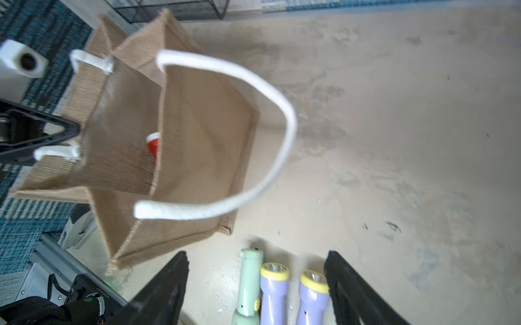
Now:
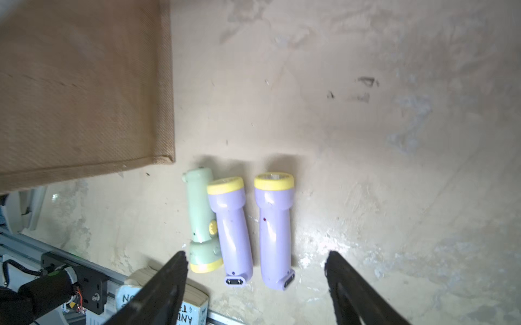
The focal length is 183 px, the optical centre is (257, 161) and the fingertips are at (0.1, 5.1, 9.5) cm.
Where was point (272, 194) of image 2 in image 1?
[314, 293]
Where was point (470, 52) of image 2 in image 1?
[464, 232]
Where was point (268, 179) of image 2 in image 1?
[312, 279]
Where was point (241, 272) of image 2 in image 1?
out of view
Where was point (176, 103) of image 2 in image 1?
[245, 189]
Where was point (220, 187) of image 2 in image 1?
[274, 274]
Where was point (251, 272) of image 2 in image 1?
out of view
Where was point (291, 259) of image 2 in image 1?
out of view
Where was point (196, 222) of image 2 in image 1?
[245, 296]
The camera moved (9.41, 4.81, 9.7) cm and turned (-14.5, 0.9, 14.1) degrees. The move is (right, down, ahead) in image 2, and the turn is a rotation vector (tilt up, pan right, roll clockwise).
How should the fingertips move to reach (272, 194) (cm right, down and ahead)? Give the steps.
In image 1: (314, 293)
Lens distortion: small
With the camera's turn undone = (314, 293) rotated by (14.5, -0.9, -14.1) degrees = (326, 218)
Shift in x = 326 - 272 = 54 px
Pixels from centre = 326 - 257 = 69 px
Depth = (focal length * move right - pixels from centre * move ahead) / shift = (183 * 9.41 - 69 * 9.7) / 54 = (1722.03 - 669.3) / 54 = 1052.73 / 54 = 19.5 cm
Right of the camera: about 1.5 cm
Down from the camera: about 3.2 cm
Offset = (right, down, depth) - fingertips = (1.5, 3.2, 19.5) - (0.1, 5.1, 9.5) = (1.4, -1.9, 10.0) cm
Between the fingers? no
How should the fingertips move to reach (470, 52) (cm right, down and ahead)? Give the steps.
In image 1: (464, 232)
Lens distortion: small, but non-square pixels can throw off triangulation
Estimated depth: about 16.9 cm
Right of the camera: about 19.7 cm
Down from the camera: about -9.4 cm
Offset = (right, down, depth) - fingertips = (19.7, -9.4, 16.9) - (0.1, 5.1, 9.5) = (19.6, -14.5, 7.4) cm
Between the fingers? no
